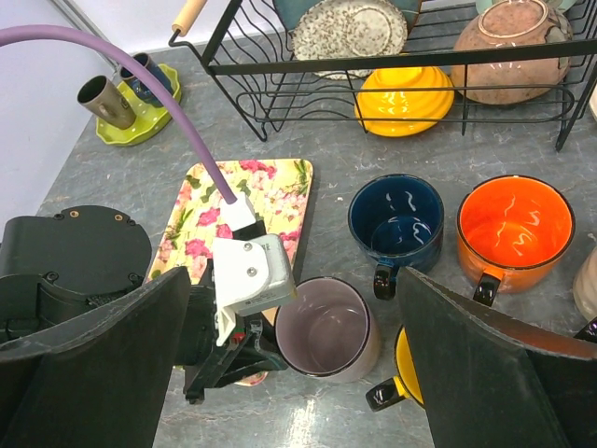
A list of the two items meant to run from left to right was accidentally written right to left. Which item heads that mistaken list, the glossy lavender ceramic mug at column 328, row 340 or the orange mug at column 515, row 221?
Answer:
the orange mug
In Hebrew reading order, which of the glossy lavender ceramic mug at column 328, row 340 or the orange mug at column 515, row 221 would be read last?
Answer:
the glossy lavender ceramic mug
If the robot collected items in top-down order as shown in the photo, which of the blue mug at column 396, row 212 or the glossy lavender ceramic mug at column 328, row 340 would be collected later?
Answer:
the glossy lavender ceramic mug
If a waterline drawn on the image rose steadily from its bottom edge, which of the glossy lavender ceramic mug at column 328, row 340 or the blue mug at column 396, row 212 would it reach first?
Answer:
the glossy lavender ceramic mug
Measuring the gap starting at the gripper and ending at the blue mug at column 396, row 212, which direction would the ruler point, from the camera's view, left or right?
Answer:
right
